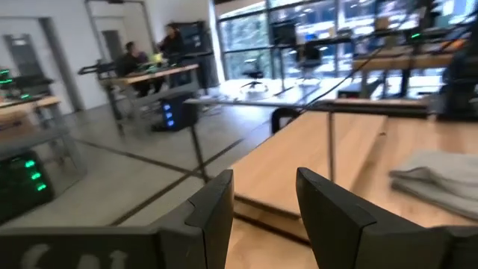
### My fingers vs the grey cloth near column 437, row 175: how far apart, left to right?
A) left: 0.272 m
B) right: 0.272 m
B)

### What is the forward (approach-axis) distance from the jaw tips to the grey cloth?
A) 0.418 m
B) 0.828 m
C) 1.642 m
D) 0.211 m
D)

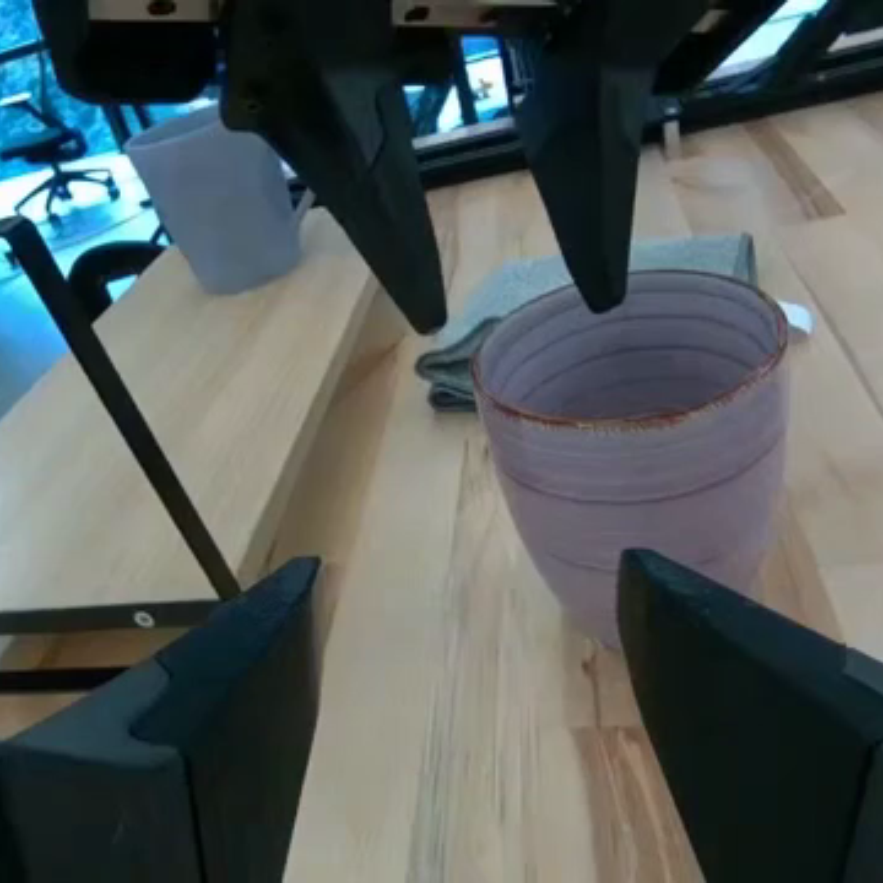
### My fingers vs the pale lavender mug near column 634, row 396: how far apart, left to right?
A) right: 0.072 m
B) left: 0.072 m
A)

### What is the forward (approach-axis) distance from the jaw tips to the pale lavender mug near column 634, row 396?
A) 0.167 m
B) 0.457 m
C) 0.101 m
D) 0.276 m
A)

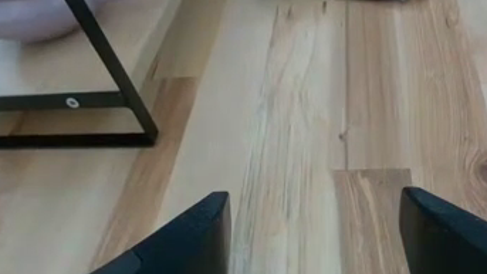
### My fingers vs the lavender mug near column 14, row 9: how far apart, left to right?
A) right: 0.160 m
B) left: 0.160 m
B)

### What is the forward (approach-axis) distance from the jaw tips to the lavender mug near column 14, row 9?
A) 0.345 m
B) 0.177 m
B)

